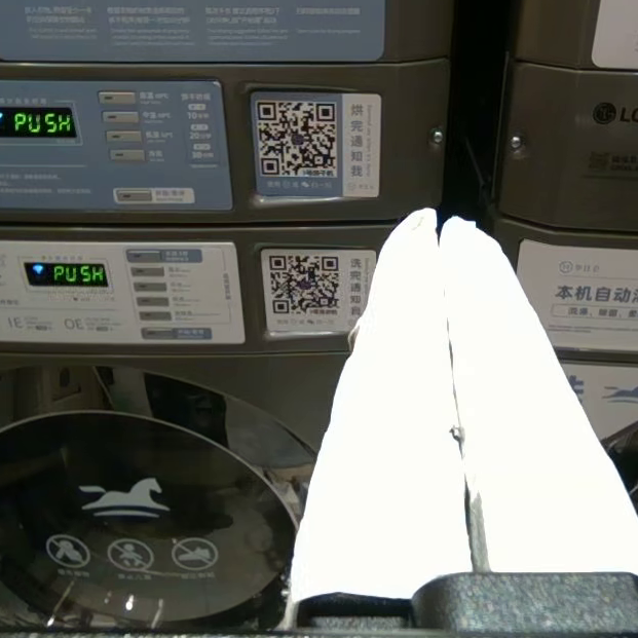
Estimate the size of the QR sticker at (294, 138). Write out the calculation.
True size ~ 6.3 cm
Endpoints: (257, 138), (337, 138)
Apparent size = 337 - 257 = 80 px
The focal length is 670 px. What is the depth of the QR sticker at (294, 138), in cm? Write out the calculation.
Distance from the camera = focal length * true size / apparent size = 670 * 6.3 / 80 = 52.8 cm
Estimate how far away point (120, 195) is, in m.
0.550
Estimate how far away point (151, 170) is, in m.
0.539
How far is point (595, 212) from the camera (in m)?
0.555
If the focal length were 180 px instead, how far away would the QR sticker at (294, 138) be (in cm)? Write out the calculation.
Distance from the camera = focal length * true size / apparent size = 180 * 6.3 / 80 = 14.2 cm
